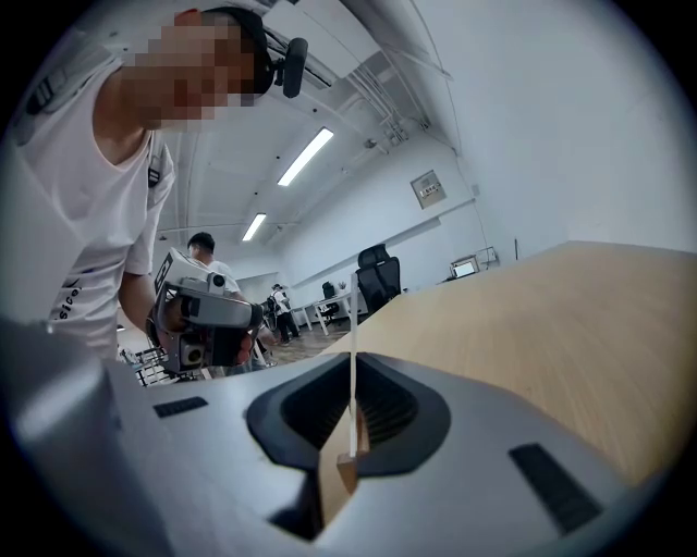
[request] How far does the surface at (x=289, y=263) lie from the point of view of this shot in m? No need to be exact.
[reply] 5.2m from the camera.
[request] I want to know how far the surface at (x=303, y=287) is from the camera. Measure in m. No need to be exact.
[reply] 5.2m.
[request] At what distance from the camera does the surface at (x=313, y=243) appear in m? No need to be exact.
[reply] Depth: 4.3m.
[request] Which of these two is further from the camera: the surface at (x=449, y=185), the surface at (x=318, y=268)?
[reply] It's the surface at (x=318, y=268).
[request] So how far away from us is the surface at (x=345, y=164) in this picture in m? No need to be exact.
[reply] 2.9m from the camera.
